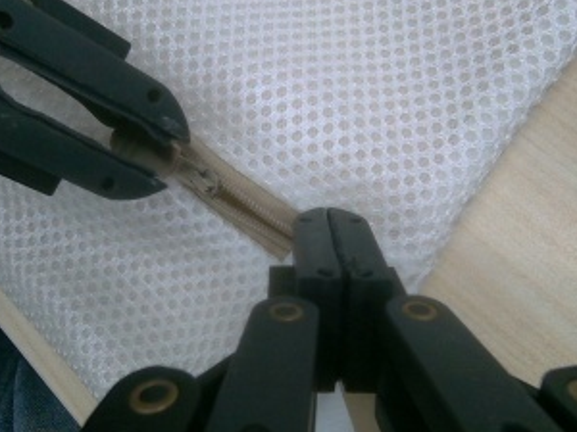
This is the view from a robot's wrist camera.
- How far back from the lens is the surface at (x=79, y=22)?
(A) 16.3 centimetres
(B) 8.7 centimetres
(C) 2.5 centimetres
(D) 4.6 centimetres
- B
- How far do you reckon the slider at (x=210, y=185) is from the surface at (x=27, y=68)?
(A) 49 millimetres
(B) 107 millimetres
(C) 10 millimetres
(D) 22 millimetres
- A
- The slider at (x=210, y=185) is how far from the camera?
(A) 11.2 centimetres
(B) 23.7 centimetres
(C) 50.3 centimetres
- A
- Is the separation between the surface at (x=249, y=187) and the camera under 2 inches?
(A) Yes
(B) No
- B
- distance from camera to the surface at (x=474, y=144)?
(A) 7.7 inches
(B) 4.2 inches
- B
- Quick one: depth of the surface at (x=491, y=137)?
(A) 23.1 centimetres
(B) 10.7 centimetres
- B
